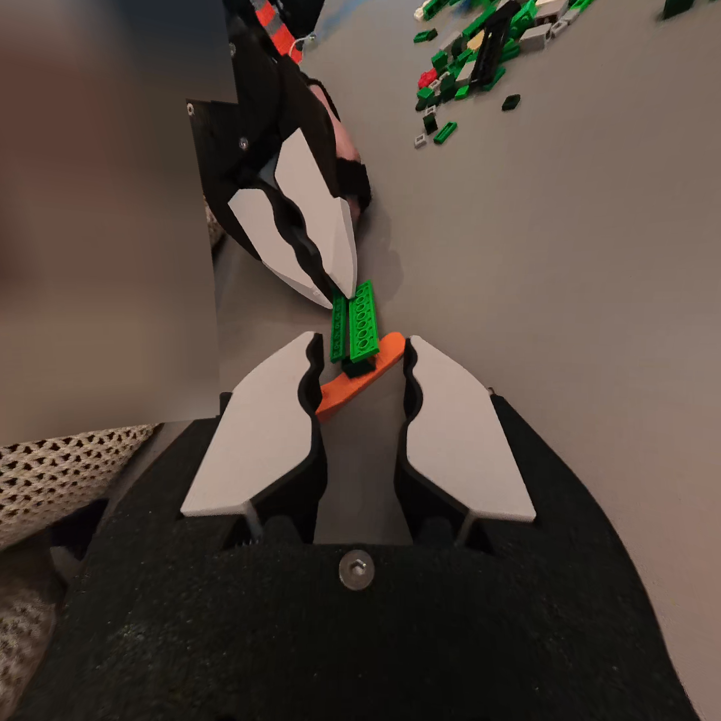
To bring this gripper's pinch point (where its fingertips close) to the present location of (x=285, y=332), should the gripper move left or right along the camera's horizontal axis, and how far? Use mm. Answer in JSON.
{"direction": "left", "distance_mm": 56}

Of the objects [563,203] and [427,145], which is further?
[427,145]

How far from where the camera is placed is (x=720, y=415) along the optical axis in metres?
0.10

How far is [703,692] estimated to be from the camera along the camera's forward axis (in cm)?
7.8

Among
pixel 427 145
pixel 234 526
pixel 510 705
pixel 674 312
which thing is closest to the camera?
pixel 510 705

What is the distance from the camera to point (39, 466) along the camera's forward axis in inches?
7.85

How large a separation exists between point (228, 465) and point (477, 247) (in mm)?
159

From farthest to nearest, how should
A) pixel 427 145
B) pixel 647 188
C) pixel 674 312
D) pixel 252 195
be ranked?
pixel 427 145 > pixel 252 195 > pixel 647 188 > pixel 674 312

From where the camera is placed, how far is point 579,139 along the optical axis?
6.16 inches

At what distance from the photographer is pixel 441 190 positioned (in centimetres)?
19.5

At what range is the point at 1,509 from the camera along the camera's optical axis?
0.19 meters

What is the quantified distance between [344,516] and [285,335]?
130mm

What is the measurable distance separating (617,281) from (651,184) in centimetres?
4.8

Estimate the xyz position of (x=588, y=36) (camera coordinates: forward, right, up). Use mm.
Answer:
(179, 134, 191)

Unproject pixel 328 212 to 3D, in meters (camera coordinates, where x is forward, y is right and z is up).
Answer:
(0.167, -0.018, 0.082)

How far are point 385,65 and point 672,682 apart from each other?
1.383 feet

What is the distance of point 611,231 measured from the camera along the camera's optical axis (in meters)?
0.13

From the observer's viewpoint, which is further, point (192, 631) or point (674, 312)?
point (674, 312)

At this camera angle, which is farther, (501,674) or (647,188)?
(647,188)

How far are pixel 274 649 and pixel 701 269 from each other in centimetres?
17.0

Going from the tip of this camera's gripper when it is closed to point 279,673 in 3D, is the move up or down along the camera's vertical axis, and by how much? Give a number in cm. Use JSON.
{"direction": "down", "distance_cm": 5.0}

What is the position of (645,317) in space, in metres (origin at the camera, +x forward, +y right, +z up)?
(0.114, 0.108, 0.016)

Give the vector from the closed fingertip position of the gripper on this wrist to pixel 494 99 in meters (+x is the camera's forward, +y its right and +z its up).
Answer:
(0.058, 0.088, 0.164)

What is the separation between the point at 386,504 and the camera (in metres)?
0.14

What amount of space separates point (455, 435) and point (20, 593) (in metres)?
0.33

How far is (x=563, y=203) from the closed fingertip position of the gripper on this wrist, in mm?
120

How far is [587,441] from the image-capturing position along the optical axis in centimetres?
11.0
